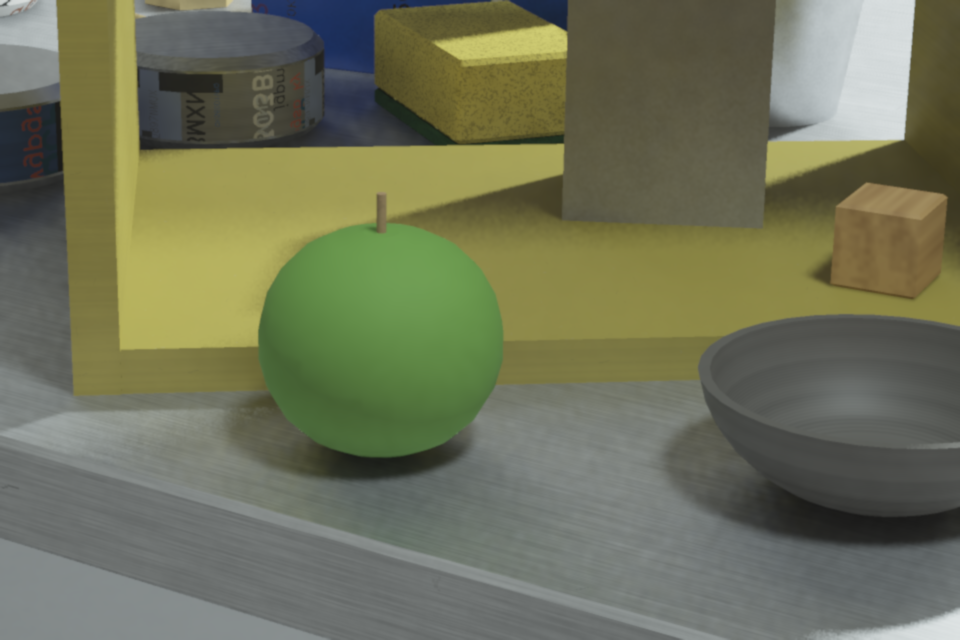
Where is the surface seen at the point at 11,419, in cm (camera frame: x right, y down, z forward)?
(-12.4, 2.6, 63.2)

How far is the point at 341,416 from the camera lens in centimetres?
58.7

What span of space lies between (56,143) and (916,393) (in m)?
0.337

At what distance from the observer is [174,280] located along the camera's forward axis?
0.700m

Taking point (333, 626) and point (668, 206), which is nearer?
point (333, 626)

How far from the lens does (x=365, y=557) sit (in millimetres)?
567

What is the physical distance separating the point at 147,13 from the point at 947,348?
555 mm

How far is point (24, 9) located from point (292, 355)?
1.785 ft

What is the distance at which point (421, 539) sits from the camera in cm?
56.7

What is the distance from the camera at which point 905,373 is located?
630 millimetres

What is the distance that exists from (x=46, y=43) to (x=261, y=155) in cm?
24.0

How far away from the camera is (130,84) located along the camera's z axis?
760 mm

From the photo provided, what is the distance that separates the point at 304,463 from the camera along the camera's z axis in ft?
1.995

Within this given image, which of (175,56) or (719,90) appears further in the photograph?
(175,56)

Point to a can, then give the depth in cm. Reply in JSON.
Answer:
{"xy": [227, 80], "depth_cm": 86.4}

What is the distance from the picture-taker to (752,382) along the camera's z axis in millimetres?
619

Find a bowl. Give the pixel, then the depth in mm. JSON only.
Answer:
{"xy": [844, 399], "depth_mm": 629}

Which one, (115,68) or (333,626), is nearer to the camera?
(333,626)

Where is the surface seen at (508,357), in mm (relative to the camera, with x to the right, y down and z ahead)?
(8, 10, 659)
